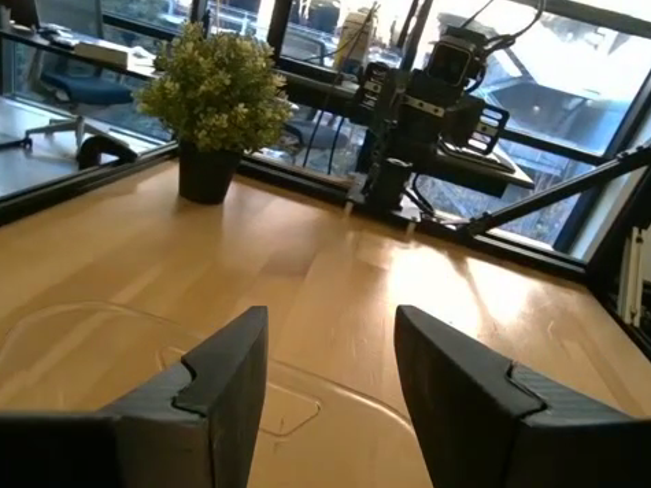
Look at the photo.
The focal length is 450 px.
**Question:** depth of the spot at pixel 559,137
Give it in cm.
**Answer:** 354.5 centimeters

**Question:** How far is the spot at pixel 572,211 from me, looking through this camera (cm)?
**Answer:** 331.7 centimeters

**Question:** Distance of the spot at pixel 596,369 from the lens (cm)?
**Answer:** 50.2 centimeters

